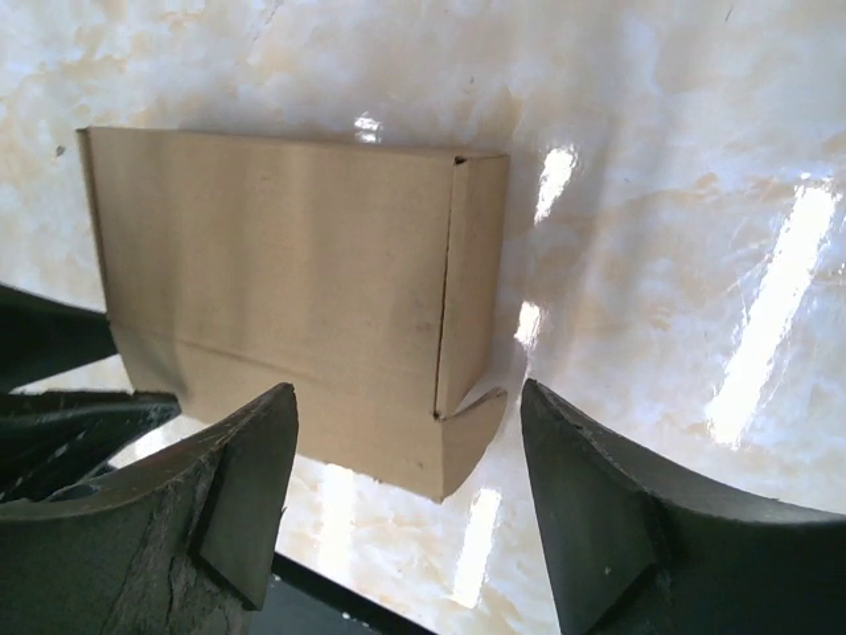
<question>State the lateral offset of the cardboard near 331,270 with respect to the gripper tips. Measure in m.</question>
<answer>0.030 m to the left or so.</answer>
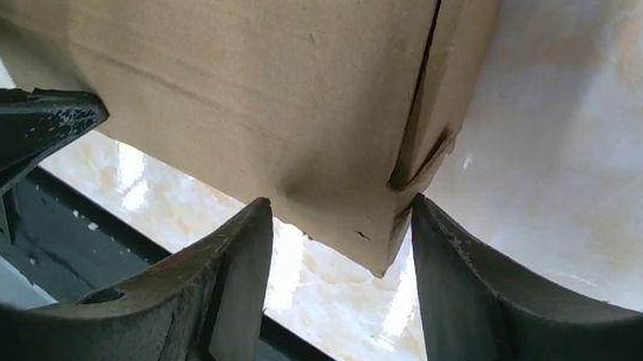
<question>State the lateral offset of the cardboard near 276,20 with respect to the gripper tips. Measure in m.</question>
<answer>0.016 m to the left or so.</answer>
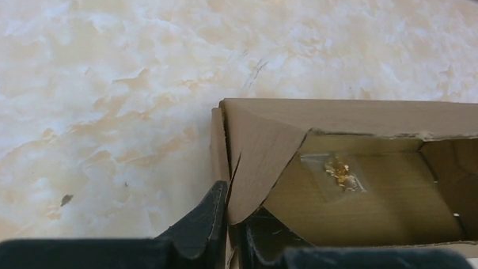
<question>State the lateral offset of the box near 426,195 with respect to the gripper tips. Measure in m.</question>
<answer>0.173 m to the right or so.</answer>
